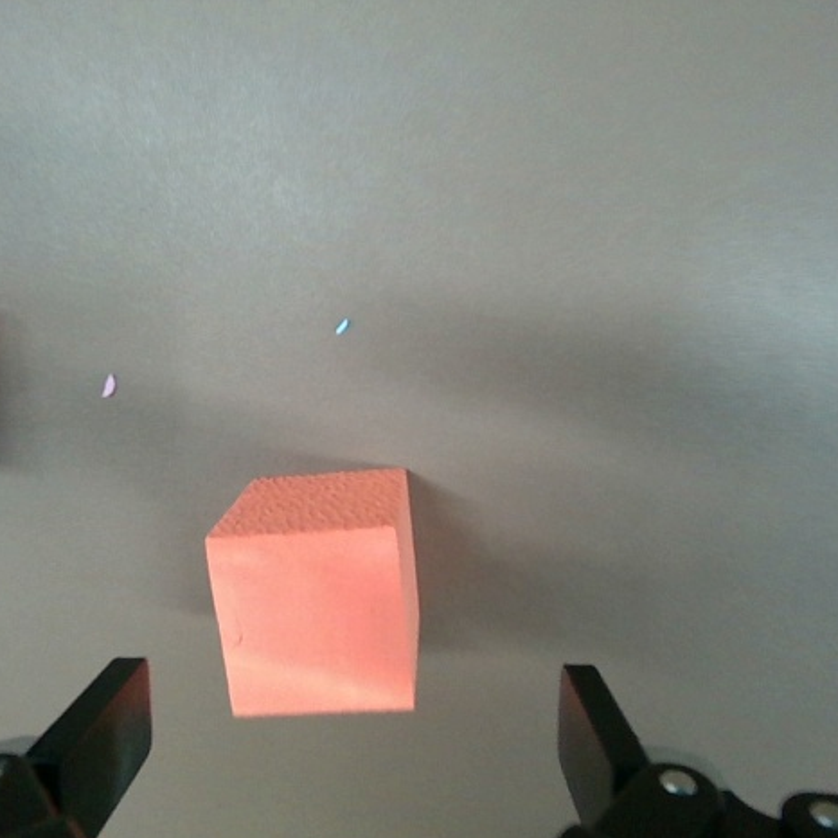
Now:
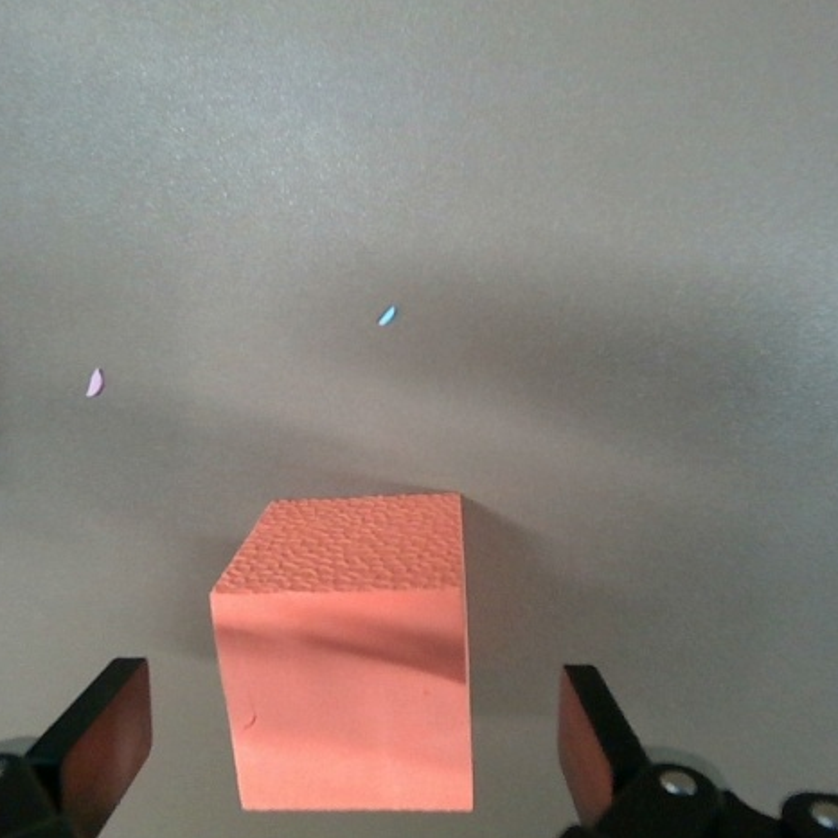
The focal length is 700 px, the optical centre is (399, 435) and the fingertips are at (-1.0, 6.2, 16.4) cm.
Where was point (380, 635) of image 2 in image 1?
[336, 566]
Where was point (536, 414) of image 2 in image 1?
[466, 403]
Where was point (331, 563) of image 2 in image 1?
[299, 516]
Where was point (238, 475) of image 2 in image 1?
[226, 458]
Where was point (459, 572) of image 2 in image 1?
[399, 521]
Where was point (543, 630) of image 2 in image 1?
[480, 578]
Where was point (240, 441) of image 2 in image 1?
[227, 430]
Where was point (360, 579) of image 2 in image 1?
[320, 525]
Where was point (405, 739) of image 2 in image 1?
[358, 651]
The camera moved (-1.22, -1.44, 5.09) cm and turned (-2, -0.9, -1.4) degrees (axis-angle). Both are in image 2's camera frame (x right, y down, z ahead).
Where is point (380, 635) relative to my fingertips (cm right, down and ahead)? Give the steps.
Match in image 1: (336, 566)
Lens distortion: small
Without the rotation = (336, 566) rotated by (2, 0.9, 1.4) degrees = (345, 539)
Disparity in y = 539 - 635 = -96 px
Pixels from centre = 539 - 435 = 104 px
Depth = (focal length * move down - pixels from centre * move ahead) / disparity = (700 * (-1.44) - 104 * 5.09) / (-96) = (-1008 - 529.36) / (-96) = -1537.36 / (-96) = 16.0 cm
Right of the camera = (x - centre x) * depth / focal length = (380 - 399) * 16.0 / 700 = -0.4 cm
Down from the camera = (y - centre y) * depth / focal length = (635 - 435) * 16.0 / 700 = 4.6 cm
Offset = (right, down, depth) - fingertips = (-0.4, 4.6, 16.0) - (-1.0, 6.2, 16.4) = (0.6, -1.6, -0.4) cm
Would the fingertips close on that exact spot? maybe
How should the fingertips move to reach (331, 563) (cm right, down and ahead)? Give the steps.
Match in image 1: (299, 516)
Lens distortion: small
Without the rotation = (299, 516) rotated by (2, 0.9, 1.4) degrees = (309, 489)
Disparity in y = 489 - 563 = -74 px
Pixels from centre = 489 - 435 = 54 px
Depth = (focal length * move down - pixels from centre * move ahead) / disparity = (700 * (-1.44) - 54 * 5.09) / (-74) = (-1008 - 274.86) / (-74) = -1282.86 / (-74) = 17.3 cm
Right of the camera = (x - centre x) * depth / focal length = (331 - 399) * 17.3 / 700 = -1.7 cm
Down from the camera = (y - centre y) * depth / focal length = (563 - 435) * 17.3 / 700 = 3.2 cm
Offset = (right, down, depth) - fingertips = (-1.7, 3.2, 17.3) - (-1.0, 6.2, 16.4) = (-0.7, -3.0, 0.9) cm
Would the fingertips close on that exact spot? no
